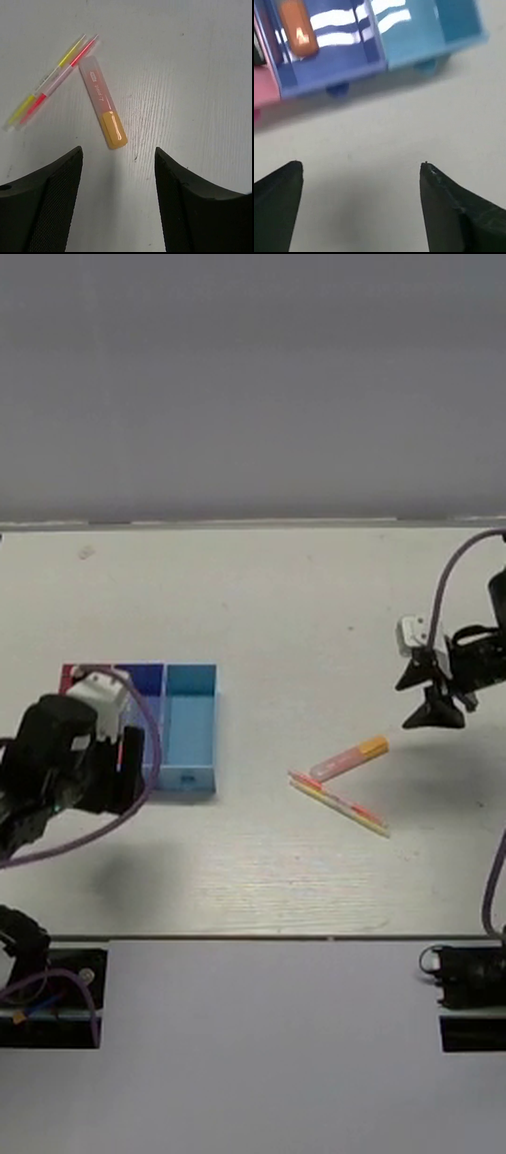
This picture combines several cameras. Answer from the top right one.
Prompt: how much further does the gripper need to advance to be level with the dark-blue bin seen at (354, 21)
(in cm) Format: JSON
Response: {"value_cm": 16.1}

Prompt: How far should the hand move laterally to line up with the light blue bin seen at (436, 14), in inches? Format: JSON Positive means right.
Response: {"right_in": 2.5}

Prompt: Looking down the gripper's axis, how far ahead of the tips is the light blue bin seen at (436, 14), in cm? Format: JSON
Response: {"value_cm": 17.3}

